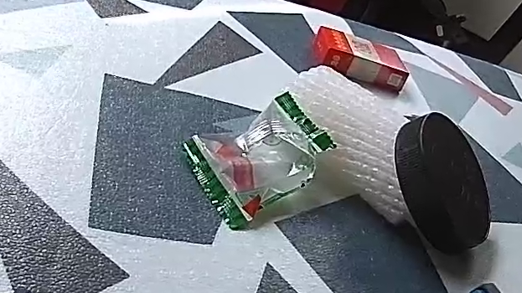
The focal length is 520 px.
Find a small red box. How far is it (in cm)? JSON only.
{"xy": [373, 64], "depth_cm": 48.1}
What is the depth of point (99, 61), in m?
0.36
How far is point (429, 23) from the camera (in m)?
1.09
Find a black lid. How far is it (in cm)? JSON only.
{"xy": [443, 185], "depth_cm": 29.3}
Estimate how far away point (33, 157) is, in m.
0.27
